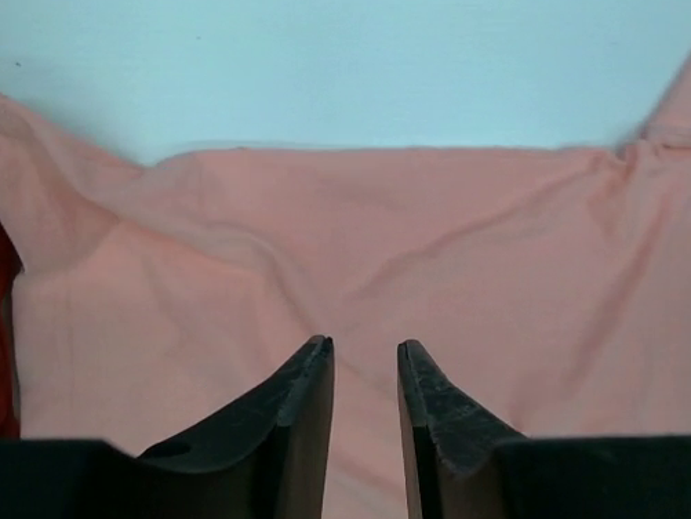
From where the picture was taken, the spot at <538, 395> is about 34 centimetres away.
The real-world distance between the spot at <395, 134> and the spot at <275, 280> is approximately 11 centimetres.
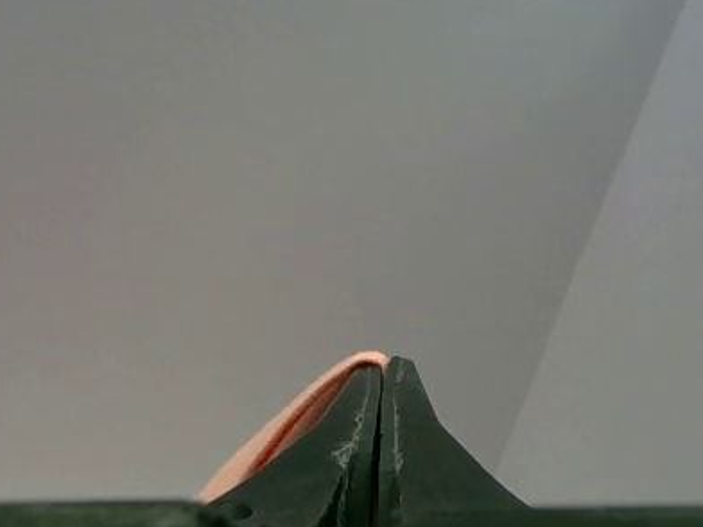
From where the picture was taken, the spot at <547, 330> is about 76 centimetres away.
The real-world distance between the spot at <436, 493> and the spot at <153, 402> is approximately 67 centimetres.
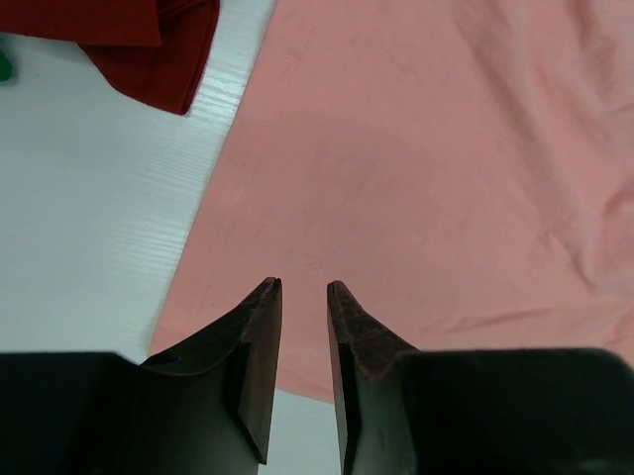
From where the picture was taken, the spot at <136, 151> is about 23 centimetres away.
The real-world distance between the spot at <78, 159> and the spot at <136, 151> is approximately 3 centimetres.
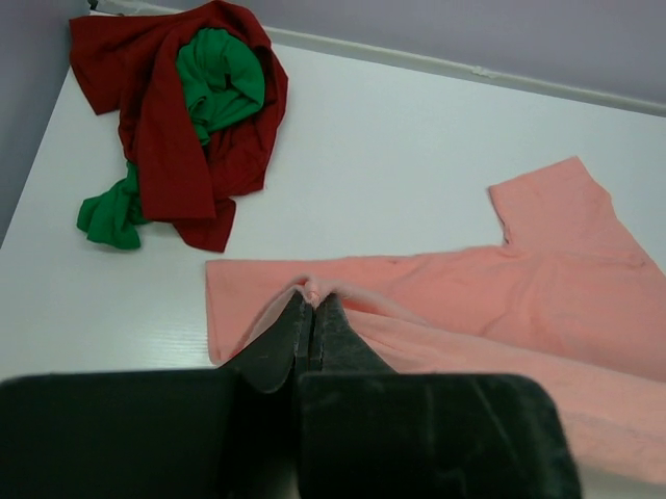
From where the picture was taken, the spot at <489, 205> is about 57 centimetres away.
The real-world distance between the spot at <99, 84> and the spot at <274, 329> is approximately 57 centimetres.
